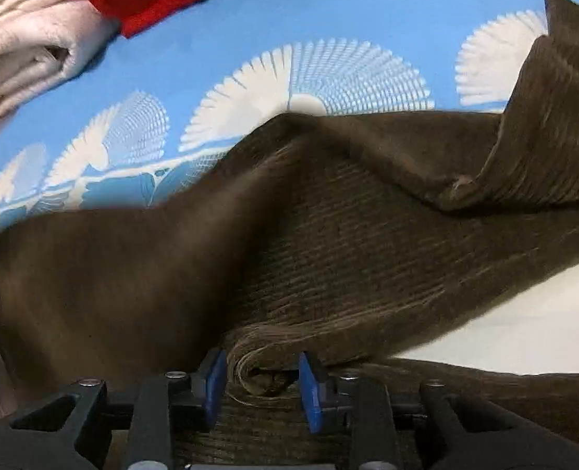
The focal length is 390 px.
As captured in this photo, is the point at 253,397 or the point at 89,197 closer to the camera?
the point at 253,397

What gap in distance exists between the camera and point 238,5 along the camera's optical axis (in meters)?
0.580

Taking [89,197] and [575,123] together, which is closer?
[575,123]

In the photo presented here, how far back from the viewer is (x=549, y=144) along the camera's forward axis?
21.1 cm

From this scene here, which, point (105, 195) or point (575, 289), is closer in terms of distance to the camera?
point (575, 289)

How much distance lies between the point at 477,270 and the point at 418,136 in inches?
4.33

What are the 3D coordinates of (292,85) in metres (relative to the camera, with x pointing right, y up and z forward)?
(0.004, 0.167, 0.414)

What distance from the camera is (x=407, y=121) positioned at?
285 mm

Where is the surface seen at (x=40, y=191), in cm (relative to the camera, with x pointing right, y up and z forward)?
(-41.2, 8.1, 55.5)

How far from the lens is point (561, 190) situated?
0.210 meters

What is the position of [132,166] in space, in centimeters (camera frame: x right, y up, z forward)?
(-19.7, 8.9, 46.2)

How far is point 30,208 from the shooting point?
0.542 m

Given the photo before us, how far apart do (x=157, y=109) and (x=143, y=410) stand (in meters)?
0.505

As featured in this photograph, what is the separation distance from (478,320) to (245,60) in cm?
41.8

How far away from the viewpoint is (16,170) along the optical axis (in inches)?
26.04

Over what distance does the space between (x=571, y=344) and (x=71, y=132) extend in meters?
0.750

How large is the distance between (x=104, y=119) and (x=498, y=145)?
56.7cm

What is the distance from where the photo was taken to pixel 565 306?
0.676 feet

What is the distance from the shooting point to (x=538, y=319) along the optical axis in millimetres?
211

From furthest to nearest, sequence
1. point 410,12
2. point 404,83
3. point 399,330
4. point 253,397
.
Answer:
point 410,12 → point 404,83 → point 399,330 → point 253,397

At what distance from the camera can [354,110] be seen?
358mm

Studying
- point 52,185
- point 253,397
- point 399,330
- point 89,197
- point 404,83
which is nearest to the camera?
point 253,397

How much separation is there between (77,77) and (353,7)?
2.117ft
